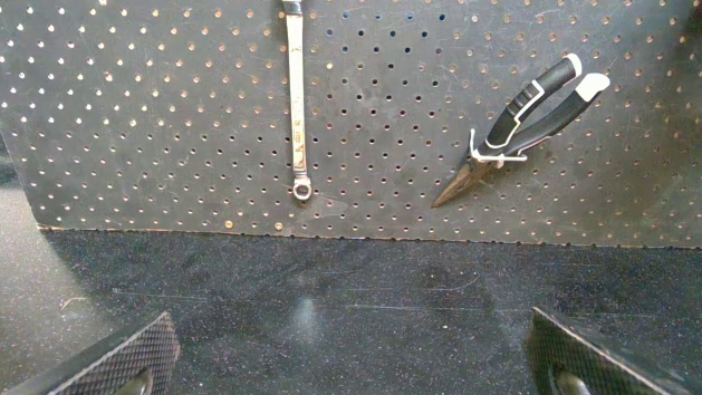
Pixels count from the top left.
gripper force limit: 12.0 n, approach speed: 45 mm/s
(1) Who's farther from the camera here, pixel (560, 172) or pixel (46, 377)?
Solution: Pixel (560, 172).
(2) What's the range from the camera to pixel (667, 57) in inches?
Solution: 11.8 inches.
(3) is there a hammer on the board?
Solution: no, there's no hammer in view.
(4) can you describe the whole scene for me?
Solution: a dark pegboard full of small holes stands behind a scuffed, speckled black surface. a silver wrench hangs on the board, with a pair of black and white handled pliers to its right. two gripper fingers with textured pads poke in from the bottom corners.
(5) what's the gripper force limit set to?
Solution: 12.0 n
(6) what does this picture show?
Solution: it shows a wrench and a pair of pliers on a dark pegboard above a black surface, with gripper fingers at the bottom corners.
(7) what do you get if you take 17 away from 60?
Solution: 60 minus 17 is 43.
(8) If I'm looking through this camera, how far away is the wrench at (294, 97) in inches?
Solution: 12.3 inches.
(9) what depth is pixel (338, 73) at
I need it in inches.
Solution: 12.2 inches.
